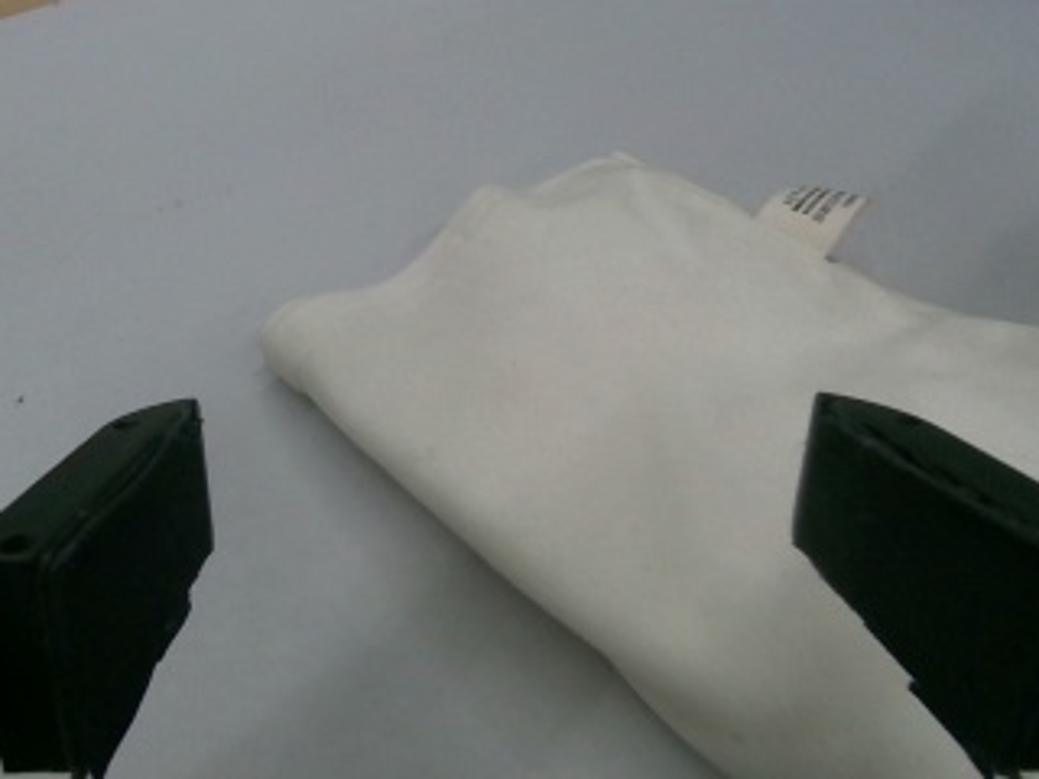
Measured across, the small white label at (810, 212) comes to 2.0 cm.
